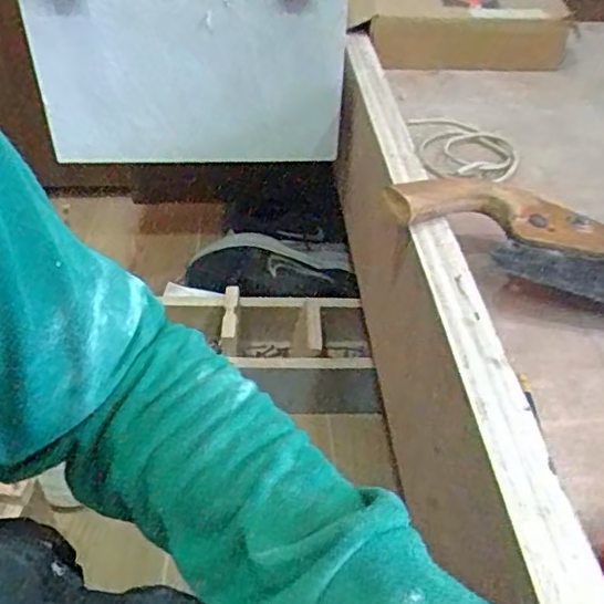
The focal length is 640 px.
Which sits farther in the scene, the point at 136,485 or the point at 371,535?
the point at 136,485

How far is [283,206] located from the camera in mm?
1082

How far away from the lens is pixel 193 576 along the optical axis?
298mm

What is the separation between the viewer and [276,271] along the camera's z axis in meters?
1.011

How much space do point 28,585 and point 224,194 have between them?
84.5 centimetres

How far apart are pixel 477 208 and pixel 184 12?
0.400 m

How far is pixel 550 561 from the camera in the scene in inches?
12.38

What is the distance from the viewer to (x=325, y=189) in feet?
3.209

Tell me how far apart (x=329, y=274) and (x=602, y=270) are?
0.523 metres

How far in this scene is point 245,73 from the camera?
77.2 cm

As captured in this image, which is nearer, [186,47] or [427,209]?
[427,209]

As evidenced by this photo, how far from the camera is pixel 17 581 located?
0.356m

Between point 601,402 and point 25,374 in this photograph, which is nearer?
point 25,374

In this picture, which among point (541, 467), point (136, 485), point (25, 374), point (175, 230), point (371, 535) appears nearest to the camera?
point (371, 535)

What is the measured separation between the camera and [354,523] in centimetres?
24.4

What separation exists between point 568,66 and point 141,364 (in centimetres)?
89.6

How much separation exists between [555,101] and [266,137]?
0.399 metres

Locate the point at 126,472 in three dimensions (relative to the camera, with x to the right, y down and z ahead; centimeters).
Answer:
(-8.4, 8.2, 30.6)

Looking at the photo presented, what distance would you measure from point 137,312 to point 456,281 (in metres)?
0.252

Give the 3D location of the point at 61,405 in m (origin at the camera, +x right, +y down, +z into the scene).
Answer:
(-0.111, 0.048, 0.295)

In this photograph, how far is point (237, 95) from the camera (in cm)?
78.8

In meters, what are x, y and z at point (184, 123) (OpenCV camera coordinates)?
(-0.144, -0.218, 0.781)

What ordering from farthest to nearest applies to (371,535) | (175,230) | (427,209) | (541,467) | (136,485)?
(175,230) → (427,209) → (541,467) → (136,485) → (371,535)
